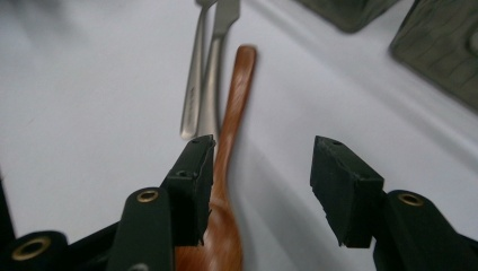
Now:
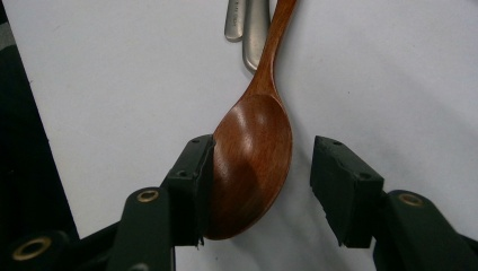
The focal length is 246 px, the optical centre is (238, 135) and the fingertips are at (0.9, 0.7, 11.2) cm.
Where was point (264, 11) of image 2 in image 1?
[215, 110]
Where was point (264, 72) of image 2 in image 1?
[218, 181]
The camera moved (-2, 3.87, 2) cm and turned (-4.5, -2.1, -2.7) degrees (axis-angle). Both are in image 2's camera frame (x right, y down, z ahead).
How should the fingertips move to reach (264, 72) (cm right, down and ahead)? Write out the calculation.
In image 1: (218, 181)
Lens distortion: small
Corrected for the turn = (218, 181) rotated by (4.5, 2.1, 2.7) degrees = (226, 160)
Shift in y = 160 - 72 = 88 px
Pixels from centre = 160 - 135 = 25 px
Depth = (focal length × move down - pixels from centre × move ahead) / shift = (246 × 3.87 - 25 × 2) / 88 = (952.02 - 50) / 88 = 902.02 / 88 = 10.3 cm
Right of the camera = (x - centre x) × depth / focal length = (264 - 238) × 10.3 / 246 = 1.1 cm
Down from the camera = (y - centre y) × depth / focal length = (72 - 135) × 10.3 / 246 = -2.6 cm
From the fingertips = (right, down, depth) - fingertips = (1.1, -2.6, 10.3) - (0.9, 0.7, 11.2) = (0.2, -3.3, -0.9) cm
Between the fingers? no
